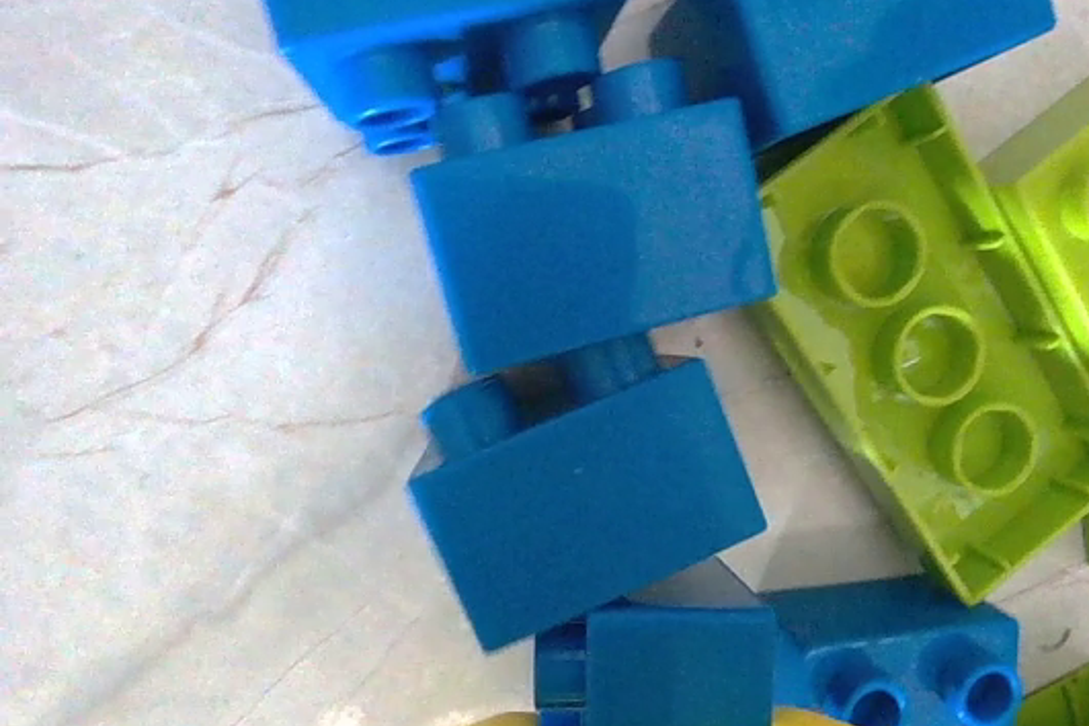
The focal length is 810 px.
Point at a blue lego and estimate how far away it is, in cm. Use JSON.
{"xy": [809, 39], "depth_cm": 7.5}
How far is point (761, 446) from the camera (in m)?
0.115
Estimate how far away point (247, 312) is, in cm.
9.8
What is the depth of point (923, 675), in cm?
10.4
